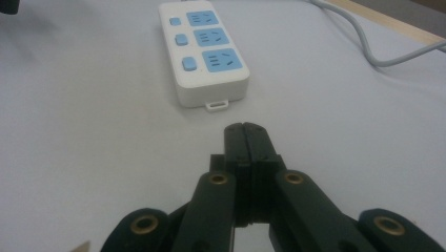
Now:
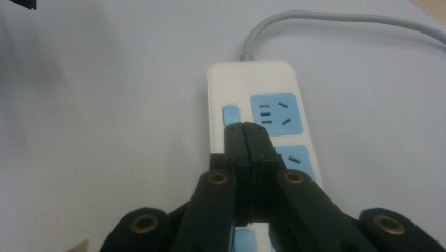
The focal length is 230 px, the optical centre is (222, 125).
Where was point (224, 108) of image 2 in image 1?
[170, 19]
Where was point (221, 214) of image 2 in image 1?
on the gripper
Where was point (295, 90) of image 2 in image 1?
[212, 9]
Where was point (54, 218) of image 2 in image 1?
[61, 90]
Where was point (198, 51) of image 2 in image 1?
[151, 11]
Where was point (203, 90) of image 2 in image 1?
[158, 27]
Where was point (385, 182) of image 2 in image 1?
[278, 55]
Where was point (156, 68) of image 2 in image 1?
[123, 19]
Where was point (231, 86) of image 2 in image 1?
[174, 10]
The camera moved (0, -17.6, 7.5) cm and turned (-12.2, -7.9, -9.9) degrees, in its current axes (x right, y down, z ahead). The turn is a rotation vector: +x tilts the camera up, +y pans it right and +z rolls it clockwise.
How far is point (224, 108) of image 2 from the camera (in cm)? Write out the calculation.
Same point in image 1: (170, 19)
Lens distortion: small
With the camera's turn undone = (170, 19) rotated by (12.2, 7.9, 9.9) degrees = (223, -51)
Disparity in y = -51 - 108 = -159 px
Pixels from centre = -51 - 125 = -176 px
Depth = (focal length * move down - pixels from centre * move ahead) / disparity = (230 * (-17.6) - (-176) * 7.5) / (-159) = (-4048 - (-1320)) / (-159) = -2728 / (-159) = 17.2 cm
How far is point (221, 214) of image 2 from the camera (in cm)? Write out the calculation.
Same point in image 1: it moves with the camera, so can't triangulate
Estimated depth ≈ 5.8 cm
